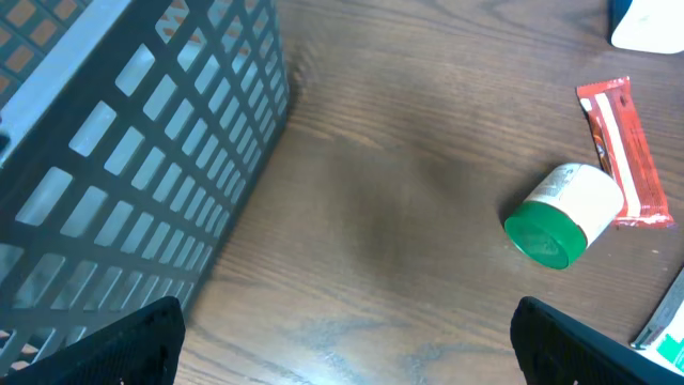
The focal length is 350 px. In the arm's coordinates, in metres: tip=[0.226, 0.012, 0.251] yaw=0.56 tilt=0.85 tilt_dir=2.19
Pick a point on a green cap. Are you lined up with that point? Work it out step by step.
Green cap: pixel (545, 233)
Where the gripper would land if lowered straight down: (358, 329)
Gap right in the image ~ 0.163 m
Gap up in the image ~ 0.078 m
Image right, in the arm's axes = (cos(yaw), sin(yaw)) = (cos(0.56), sin(0.56)) = (0.847, 0.531)
Image up, in the arm's axes = (-sin(yaw), cos(yaw)) = (-0.531, 0.847)
Move = gap right * image right + gap up * image up = 0.163 * (0.847, 0.531) + 0.078 * (-0.531, 0.847) = (0.097, 0.153) m
Goal = tip + move = (0.226, 0.012) + (0.097, 0.153) = (0.323, 0.165) m
Distance to move = sqrt(0.097**2 + 0.153**2) = 0.181 m
Lined up (within 0.02 m)? 0.181 >= 0.02, so no
